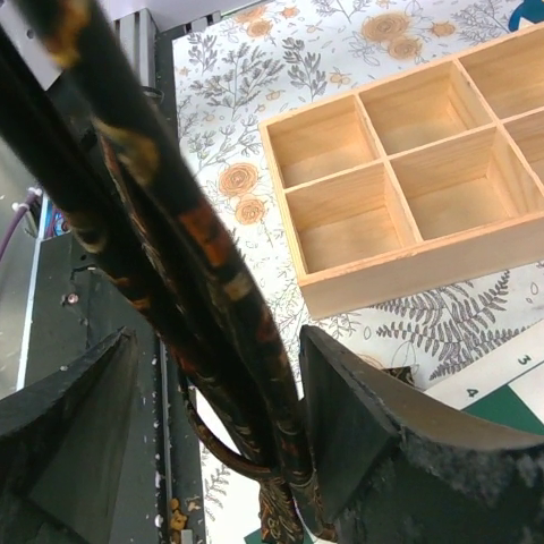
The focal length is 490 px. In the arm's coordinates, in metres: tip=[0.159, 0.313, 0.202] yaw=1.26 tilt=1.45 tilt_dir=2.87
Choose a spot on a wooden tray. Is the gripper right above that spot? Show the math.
Wooden tray: pixel (493, 161)
Going straight down, the gripper lands at: (324, 466)
Offset right in the picture ≈ 0.146 m
Offset up in the picture ≈ 0.189 m
Picture right, in the arm's axes = (cos(yaw), sin(yaw)) = (cos(1.26), sin(1.26)) = (0.306, 0.952)
Picture up, in the arm's axes = (-sin(yaw), cos(yaw)) = (-0.952, 0.306)
Move = offset right · picture right + offset up · picture up = 0.146 · (0.306, 0.952) + 0.189 · (-0.952, 0.306) = (-0.135, 0.197) m
New position = tip + move = (0.159, 0.313) + (-0.135, 0.197) = (0.024, 0.510) m
Distance to move = √((-0.135)² + 0.197²) = 0.239 m
Lined up (within 0.02 m)? 0.239 ≥ 0.02, so no
